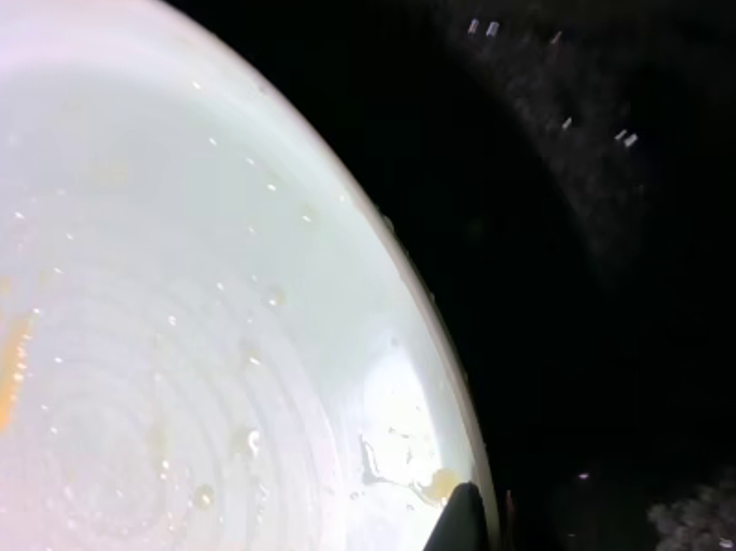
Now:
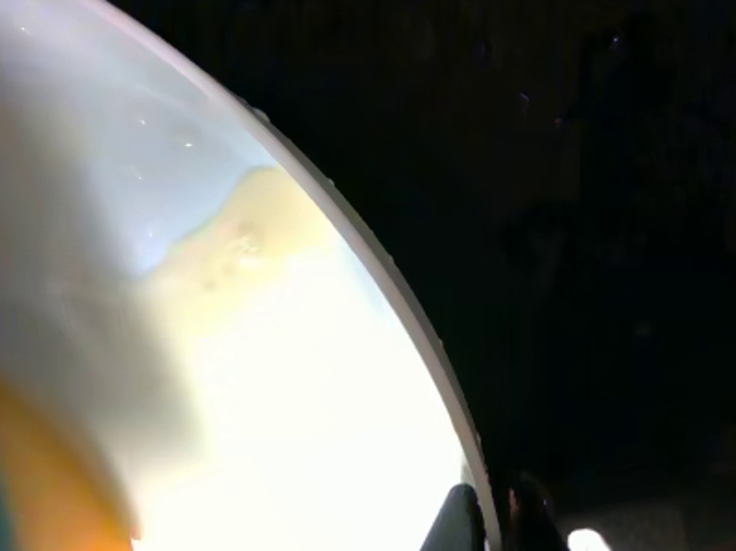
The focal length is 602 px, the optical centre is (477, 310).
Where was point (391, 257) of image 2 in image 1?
moved
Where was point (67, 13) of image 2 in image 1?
[90, 122]
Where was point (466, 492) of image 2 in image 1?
on the gripper
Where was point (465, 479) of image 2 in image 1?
moved
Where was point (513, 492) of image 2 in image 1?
on the gripper
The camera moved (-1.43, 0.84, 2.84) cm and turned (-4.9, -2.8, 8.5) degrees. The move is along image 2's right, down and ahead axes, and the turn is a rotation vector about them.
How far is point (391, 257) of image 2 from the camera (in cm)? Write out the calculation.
Same point in image 1: it moved, so can't triangulate
Depth by eye ≈ 8.8 cm
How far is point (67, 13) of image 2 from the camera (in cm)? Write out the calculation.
Same point in image 1: (90, 122)
Lens distortion: small
Corrected for the turn = (90, 122) rotated by (4.9, 2.8, -8.5) degrees = (94, 129)
Parallax in y = 129 − 13 = 116 px
Pixels from centre = 129 − 310 = -181 px
Depth = (focal length × move down − pixels from centre × move ahead) ÷ parallax = (602 × 0.84 − (-181) × 2.84) ÷ 116 = (505.68 − (-514.04)) ÷ 116 = 1019.72 ÷ 116 = 8.8 cm
